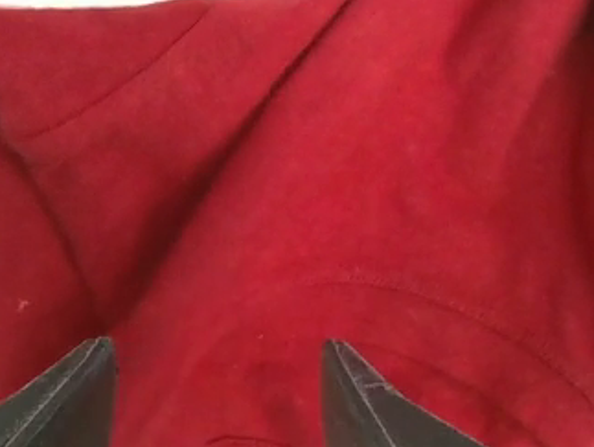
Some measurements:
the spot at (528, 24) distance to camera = 21.4 centimetres.
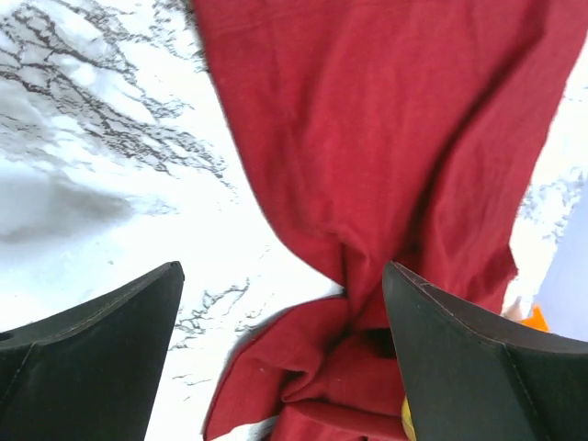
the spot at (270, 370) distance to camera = 26.6 centimetres.
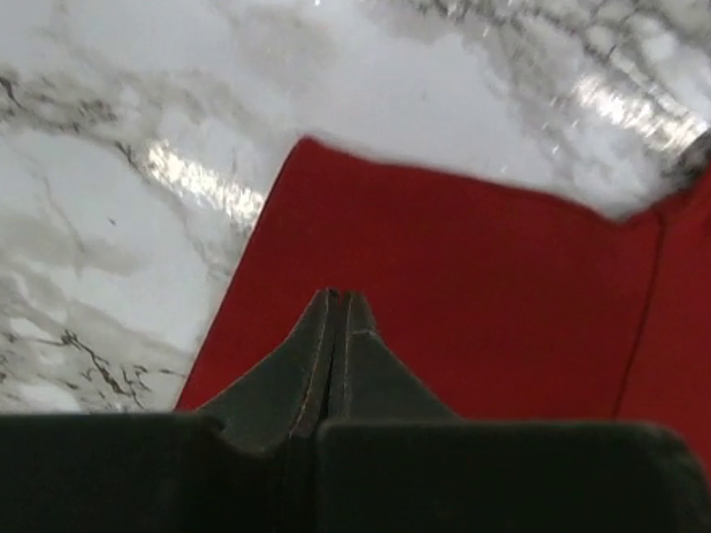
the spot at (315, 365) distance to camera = 10.0 centimetres.
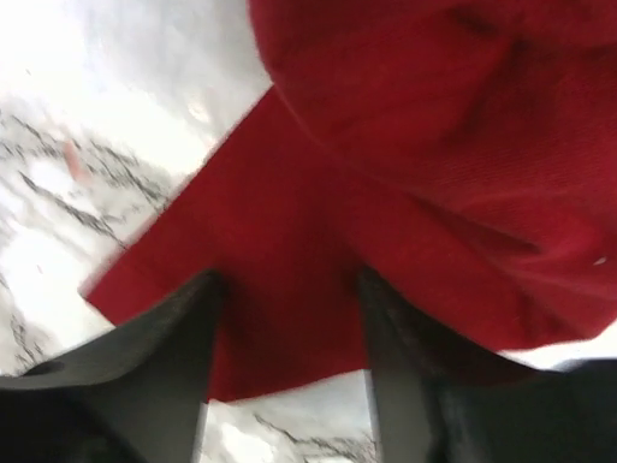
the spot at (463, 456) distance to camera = 5.8 centimetres.
